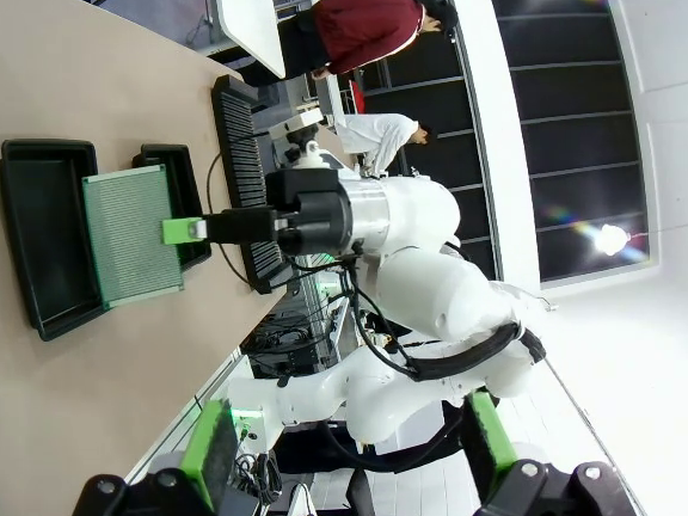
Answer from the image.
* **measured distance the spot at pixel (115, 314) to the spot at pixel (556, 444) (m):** 3.38
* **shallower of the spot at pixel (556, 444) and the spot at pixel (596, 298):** spot at pixel (556, 444)
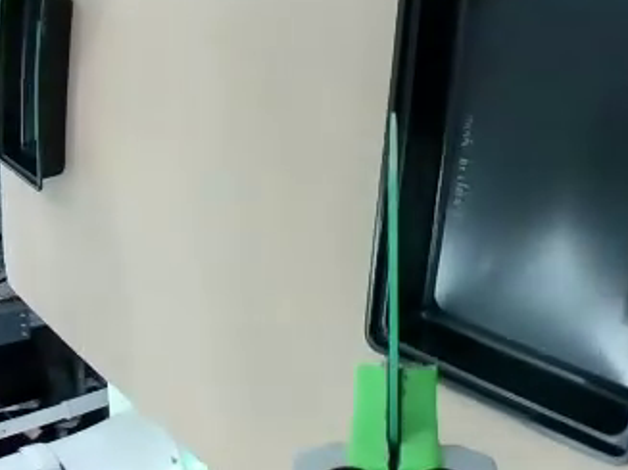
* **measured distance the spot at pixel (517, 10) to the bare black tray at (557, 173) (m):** 0.07
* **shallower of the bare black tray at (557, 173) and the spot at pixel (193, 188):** bare black tray at (557, 173)
